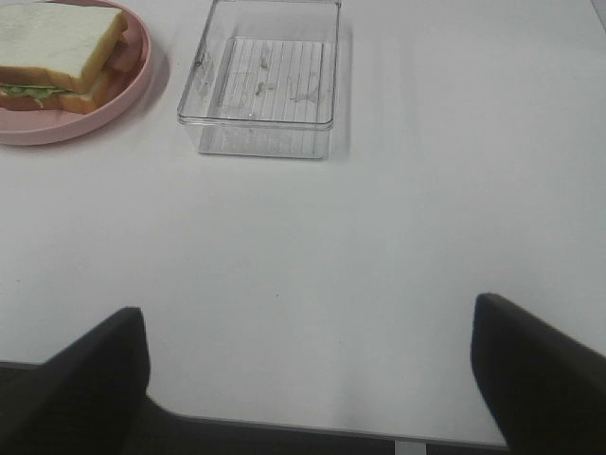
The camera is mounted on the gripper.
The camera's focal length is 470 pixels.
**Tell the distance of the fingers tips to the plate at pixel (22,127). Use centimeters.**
About 42.7 cm from the plate at pixel (22,127).

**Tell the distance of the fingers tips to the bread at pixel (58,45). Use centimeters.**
About 44.2 cm from the bread at pixel (58,45).

